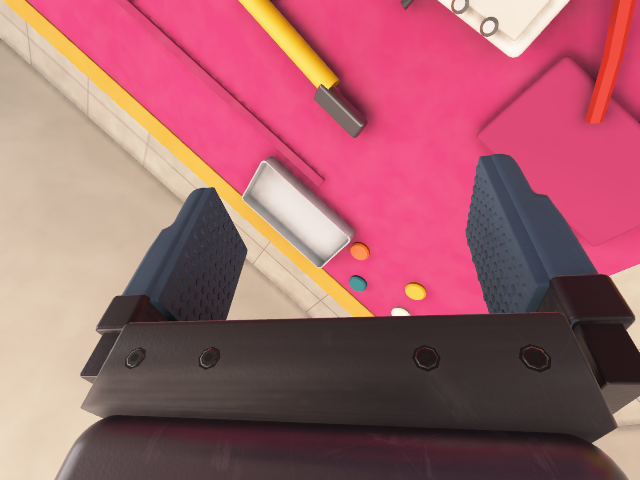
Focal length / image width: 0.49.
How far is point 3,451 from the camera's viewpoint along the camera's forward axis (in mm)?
1119

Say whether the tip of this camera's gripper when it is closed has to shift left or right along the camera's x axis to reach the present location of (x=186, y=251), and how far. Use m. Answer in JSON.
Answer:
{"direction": "left", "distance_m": 0.052}

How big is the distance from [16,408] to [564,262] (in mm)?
1719

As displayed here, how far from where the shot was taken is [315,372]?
0.202ft

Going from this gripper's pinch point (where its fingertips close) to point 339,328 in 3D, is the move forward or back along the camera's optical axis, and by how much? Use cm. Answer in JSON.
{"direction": "back", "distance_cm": 6.4}

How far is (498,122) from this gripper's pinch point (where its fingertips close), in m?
0.375

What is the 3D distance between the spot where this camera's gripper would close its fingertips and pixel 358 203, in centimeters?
46.4

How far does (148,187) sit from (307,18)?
1796mm

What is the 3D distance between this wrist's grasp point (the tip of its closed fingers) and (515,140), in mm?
383

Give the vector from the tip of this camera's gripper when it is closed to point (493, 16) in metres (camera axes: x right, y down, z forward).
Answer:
(0.151, -0.195, 0.171)

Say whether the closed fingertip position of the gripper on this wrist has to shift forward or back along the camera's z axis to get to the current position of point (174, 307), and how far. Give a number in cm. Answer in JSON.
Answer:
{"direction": "back", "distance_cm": 3.3}

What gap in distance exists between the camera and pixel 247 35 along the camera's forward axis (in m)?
0.515

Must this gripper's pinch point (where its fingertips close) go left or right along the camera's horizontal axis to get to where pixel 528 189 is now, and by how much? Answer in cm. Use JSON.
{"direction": "right", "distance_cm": 5.0}

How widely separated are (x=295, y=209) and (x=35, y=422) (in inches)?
52.78

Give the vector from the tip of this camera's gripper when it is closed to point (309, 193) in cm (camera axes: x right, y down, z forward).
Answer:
(-2.9, -7.5, 47.8)

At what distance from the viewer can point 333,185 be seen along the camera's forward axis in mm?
591

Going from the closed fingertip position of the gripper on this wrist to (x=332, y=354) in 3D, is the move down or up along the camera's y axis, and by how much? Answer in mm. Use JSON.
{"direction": "down", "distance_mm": 34}

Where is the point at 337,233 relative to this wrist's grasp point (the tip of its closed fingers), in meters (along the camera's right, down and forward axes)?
(0.025, -0.001, 0.513)

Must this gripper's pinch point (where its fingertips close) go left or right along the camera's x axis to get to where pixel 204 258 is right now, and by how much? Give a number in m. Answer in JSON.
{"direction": "left", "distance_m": 0.050}

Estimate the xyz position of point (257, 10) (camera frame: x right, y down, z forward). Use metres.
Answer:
(-0.087, -0.320, 0.456)
